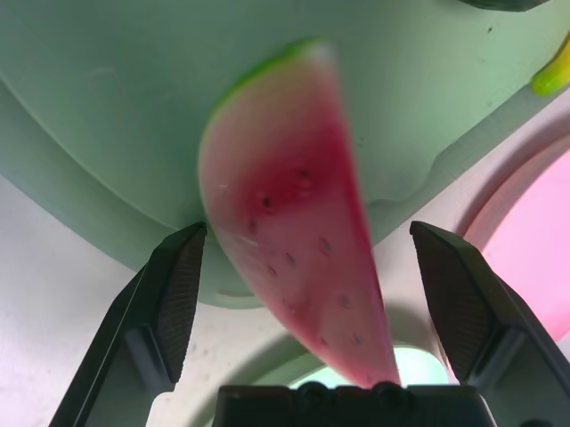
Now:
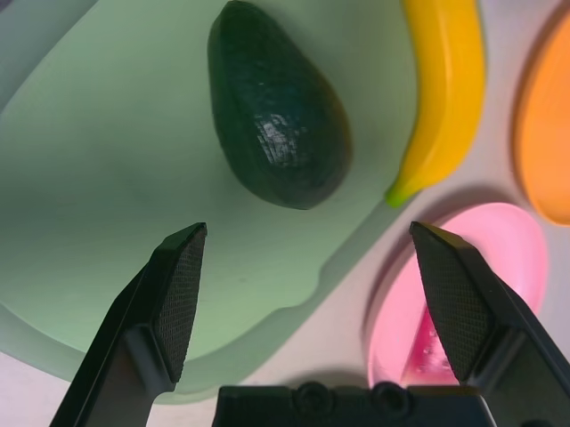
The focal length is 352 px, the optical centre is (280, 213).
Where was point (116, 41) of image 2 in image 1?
out of view
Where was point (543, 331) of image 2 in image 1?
on the gripper
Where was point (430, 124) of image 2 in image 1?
out of view
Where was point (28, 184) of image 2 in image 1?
out of view
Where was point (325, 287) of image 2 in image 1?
[433, 185]
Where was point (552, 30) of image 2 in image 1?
out of view
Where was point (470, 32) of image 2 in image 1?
out of view
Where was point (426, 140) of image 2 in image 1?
out of view
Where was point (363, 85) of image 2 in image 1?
out of view
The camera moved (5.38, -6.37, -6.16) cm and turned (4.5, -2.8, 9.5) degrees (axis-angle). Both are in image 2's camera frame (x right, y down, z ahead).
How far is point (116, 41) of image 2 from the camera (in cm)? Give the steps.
In image 1: out of view, so can't triangulate
Depth by eye ≈ 15.5 cm
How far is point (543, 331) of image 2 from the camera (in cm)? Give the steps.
In image 1: it moves with the camera, so can't triangulate
Depth by eye ≈ 7.4 cm
